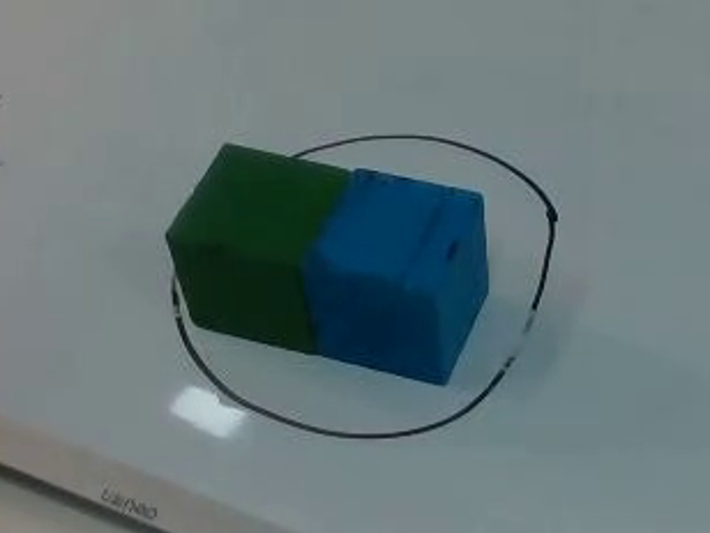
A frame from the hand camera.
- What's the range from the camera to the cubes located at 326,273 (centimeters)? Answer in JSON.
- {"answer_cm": 46.3}
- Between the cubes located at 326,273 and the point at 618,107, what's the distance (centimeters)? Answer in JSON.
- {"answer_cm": 18.7}
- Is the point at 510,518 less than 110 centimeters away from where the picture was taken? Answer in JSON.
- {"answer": true}
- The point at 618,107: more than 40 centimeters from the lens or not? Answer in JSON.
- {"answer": true}
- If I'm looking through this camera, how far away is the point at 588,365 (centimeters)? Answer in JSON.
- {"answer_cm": 48.9}
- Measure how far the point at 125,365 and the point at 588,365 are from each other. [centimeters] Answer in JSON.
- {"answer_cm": 16.5}
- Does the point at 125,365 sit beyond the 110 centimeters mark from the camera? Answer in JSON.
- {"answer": false}
